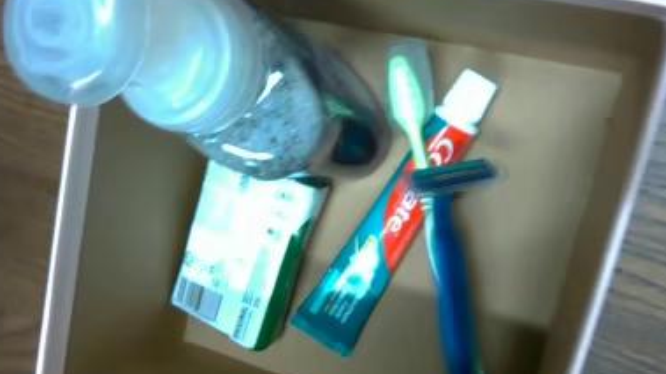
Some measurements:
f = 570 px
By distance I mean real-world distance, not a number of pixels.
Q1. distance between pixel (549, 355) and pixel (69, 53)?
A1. ~8.0 inches

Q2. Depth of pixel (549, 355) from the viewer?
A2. ~9.0 inches

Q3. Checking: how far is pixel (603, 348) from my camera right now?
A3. ~9.6 inches

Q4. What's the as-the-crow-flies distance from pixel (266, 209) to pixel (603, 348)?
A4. ~6.4 inches

